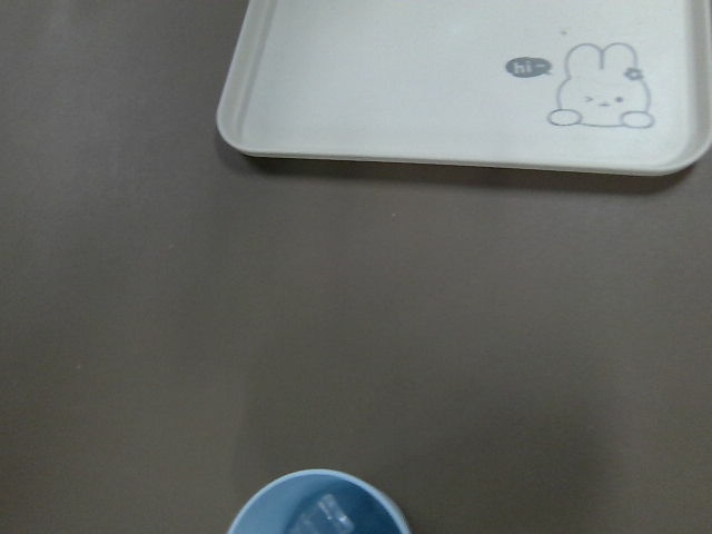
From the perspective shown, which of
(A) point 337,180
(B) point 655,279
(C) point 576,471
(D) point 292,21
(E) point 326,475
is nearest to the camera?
(E) point 326,475

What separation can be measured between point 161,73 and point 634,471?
15.84 inches

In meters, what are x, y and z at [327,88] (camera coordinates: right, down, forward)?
(-0.021, -0.123, 0.358)

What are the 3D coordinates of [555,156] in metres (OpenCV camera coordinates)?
(0.120, -0.066, 0.310)

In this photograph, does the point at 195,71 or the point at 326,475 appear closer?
the point at 326,475

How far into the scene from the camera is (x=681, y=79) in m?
0.31

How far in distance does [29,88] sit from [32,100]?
0.01 metres

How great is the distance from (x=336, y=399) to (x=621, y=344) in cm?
15.6

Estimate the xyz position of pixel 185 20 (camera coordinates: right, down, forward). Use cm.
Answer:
(-13.6, -19.4, 40.6)

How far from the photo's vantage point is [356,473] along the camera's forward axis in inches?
10.80

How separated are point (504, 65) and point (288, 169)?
158mm

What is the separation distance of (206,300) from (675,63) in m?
0.33

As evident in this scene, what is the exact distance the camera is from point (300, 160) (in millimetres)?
345

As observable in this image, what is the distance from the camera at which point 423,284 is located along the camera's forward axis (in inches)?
11.87

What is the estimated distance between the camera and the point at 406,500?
0.27m

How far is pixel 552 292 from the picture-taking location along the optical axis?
0.941 ft

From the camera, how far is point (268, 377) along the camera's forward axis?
0.30m

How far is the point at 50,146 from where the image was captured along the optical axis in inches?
15.30

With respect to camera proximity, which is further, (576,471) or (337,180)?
(337,180)

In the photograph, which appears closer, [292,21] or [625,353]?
[625,353]

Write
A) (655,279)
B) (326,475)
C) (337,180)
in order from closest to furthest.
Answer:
(326,475) < (655,279) < (337,180)

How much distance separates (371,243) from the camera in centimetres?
31.6

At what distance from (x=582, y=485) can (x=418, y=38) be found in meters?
0.29
